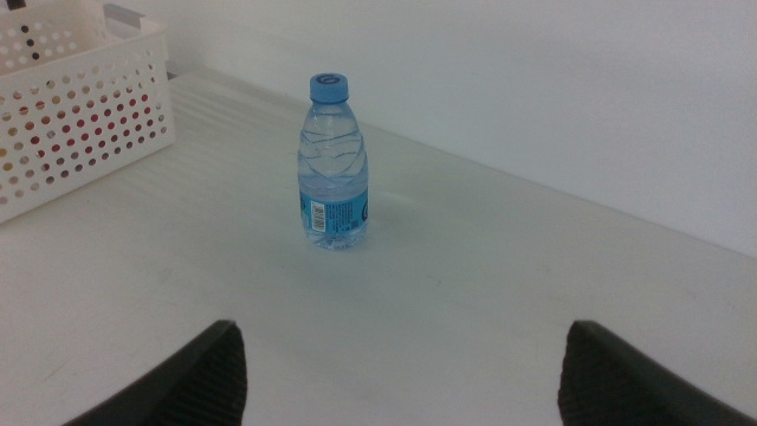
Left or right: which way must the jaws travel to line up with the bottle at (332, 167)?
left
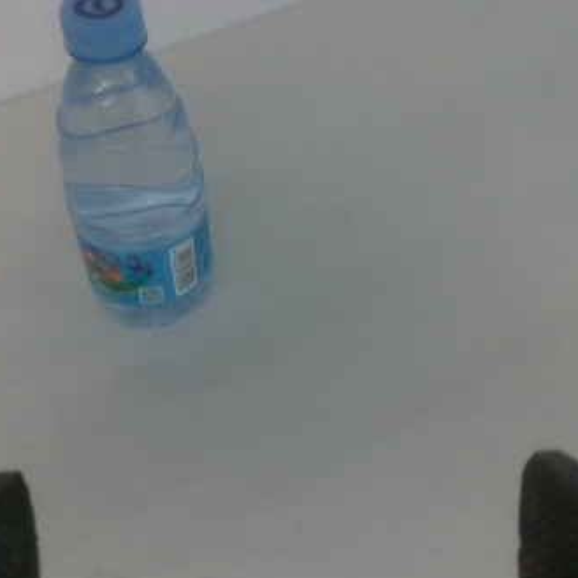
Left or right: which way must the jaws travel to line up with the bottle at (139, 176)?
left
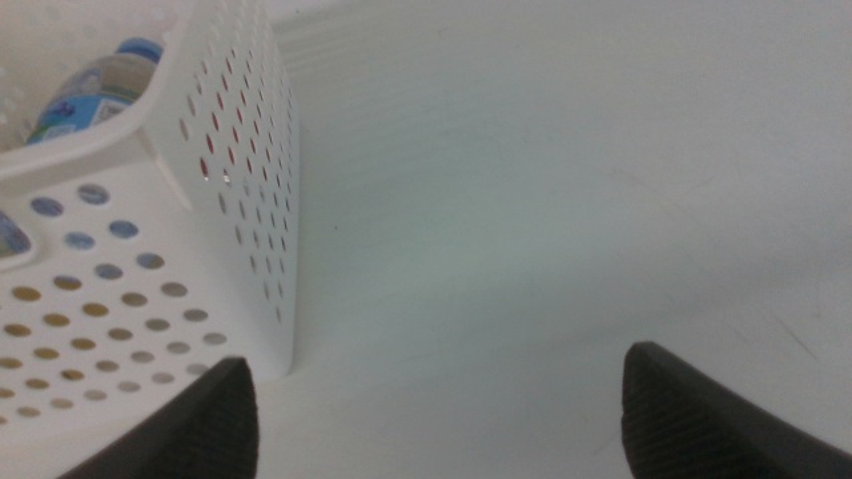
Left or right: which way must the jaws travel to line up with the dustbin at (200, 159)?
left
